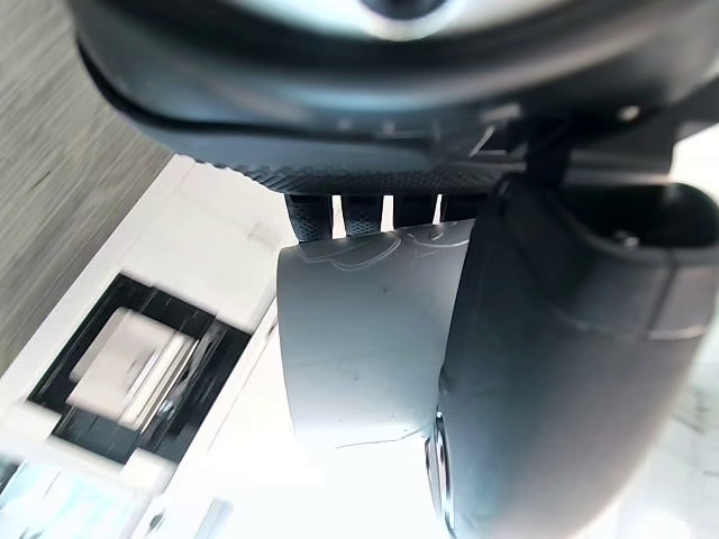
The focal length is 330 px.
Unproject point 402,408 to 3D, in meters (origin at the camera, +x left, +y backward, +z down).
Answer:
(-0.007, -0.092, 0.034)

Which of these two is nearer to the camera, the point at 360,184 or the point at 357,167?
the point at 357,167

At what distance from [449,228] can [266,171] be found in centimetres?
5.5

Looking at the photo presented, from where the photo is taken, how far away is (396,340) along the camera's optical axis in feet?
0.293

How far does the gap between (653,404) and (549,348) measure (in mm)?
16

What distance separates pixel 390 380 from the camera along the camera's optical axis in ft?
0.294

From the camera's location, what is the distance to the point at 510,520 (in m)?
0.068

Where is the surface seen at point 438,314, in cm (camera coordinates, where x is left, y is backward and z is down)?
(-1.7, -9.0, 0.8)

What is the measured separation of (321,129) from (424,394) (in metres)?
0.069

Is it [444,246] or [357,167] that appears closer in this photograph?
[357,167]

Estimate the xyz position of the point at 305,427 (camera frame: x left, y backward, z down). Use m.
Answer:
(0.020, -0.094, 0.040)

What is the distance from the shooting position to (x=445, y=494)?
0.279ft

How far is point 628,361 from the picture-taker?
0.044 metres

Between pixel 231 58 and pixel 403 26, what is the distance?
0.021 m

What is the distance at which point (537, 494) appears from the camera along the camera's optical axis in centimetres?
6.2

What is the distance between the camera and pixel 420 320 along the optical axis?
0.296ft

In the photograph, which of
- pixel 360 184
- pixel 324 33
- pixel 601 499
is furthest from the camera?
pixel 360 184

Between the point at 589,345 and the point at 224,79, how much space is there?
59 mm

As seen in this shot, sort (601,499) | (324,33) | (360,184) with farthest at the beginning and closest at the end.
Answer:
(360,184) → (601,499) → (324,33)

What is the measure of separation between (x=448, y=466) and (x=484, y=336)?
0.138 ft

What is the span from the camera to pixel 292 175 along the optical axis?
8.2 centimetres

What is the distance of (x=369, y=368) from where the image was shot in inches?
3.51

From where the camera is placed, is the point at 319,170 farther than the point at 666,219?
Yes
